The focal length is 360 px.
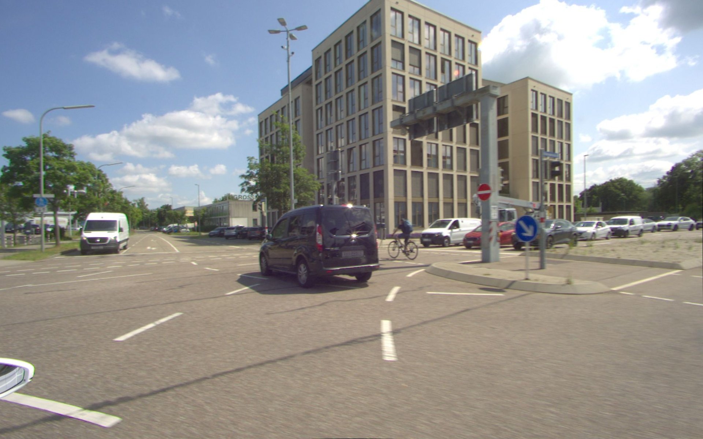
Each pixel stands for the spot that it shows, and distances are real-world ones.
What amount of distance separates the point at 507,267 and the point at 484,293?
4.50 meters

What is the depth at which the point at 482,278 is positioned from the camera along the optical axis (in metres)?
8.78

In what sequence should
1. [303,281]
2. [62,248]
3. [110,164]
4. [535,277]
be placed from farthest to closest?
[110,164] → [62,248] → [303,281] → [535,277]

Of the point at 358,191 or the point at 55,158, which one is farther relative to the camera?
the point at 358,191

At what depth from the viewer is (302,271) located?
27.3 ft

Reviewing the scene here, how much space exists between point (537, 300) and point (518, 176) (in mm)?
56214

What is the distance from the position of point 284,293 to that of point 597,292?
6.61m

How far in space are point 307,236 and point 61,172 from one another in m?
24.7

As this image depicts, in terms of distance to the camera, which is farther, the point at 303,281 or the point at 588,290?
the point at 303,281

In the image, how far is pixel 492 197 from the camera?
1224 centimetres

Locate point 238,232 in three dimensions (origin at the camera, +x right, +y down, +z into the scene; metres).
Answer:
(-14.82, 0.77, 47.14)

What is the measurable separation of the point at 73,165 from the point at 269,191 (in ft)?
48.1

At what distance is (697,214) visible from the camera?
68.1 metres

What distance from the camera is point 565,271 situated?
424 inches

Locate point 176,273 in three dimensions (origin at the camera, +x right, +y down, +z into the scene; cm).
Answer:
(-572, 148, 1171)

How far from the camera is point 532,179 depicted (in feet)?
186

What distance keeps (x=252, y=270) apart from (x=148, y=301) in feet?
16.4

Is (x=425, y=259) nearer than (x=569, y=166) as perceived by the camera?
Yes

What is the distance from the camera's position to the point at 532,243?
26.2ft

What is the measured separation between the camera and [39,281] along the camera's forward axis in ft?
34.9

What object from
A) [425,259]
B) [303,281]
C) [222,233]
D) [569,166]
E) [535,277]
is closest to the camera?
[535,277]

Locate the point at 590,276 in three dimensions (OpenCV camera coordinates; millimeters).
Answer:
(6625, 1335, 9997)

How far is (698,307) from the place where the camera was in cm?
653
